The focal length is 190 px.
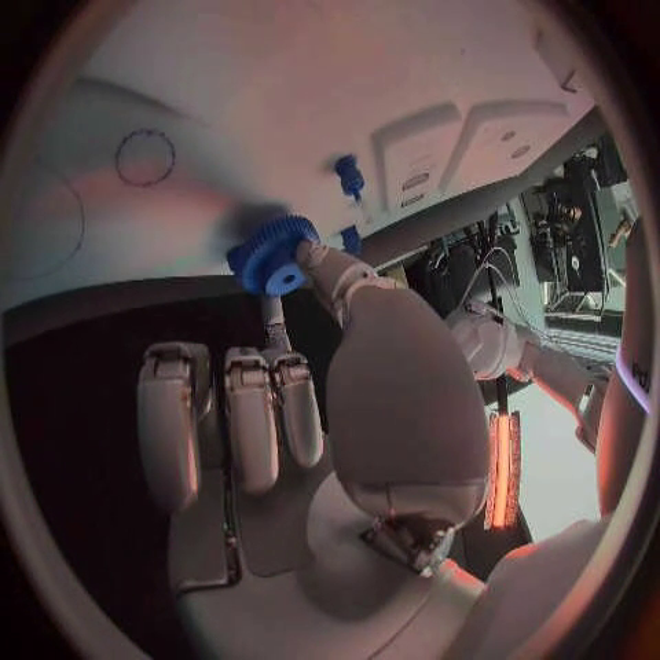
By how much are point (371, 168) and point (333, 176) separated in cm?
2.8

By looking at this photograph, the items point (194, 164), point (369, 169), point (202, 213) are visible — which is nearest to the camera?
point (194, 164)

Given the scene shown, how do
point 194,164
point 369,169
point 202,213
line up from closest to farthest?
point 194,164 < point 202,213 < point 369,169

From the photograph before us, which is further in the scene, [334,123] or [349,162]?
[349,162]

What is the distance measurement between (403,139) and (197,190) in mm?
113

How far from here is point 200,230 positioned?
3.70 inches

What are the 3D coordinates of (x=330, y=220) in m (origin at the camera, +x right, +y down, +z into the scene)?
(0.005, -0.085, 0.168)

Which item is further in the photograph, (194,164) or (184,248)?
(184,248)

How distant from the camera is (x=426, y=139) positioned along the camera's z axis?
3.19 inches

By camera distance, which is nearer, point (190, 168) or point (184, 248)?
point (190, 168)

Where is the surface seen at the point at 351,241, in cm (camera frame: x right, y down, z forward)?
(2.9, -8.1, 20.0)

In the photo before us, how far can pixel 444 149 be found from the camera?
9.3cm

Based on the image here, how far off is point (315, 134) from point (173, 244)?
98 millimetres

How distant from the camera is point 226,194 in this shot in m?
0.08

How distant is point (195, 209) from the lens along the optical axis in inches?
3.04

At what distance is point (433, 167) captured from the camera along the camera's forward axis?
113mm

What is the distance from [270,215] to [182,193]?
0.212ft

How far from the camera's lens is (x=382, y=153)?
0.293ft

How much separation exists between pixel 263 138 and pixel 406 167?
100 millimetres

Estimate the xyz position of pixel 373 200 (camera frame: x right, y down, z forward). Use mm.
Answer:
(45, -98, 154)

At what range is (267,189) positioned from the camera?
0.09m

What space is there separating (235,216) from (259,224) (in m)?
0.02

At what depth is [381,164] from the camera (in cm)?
10.1
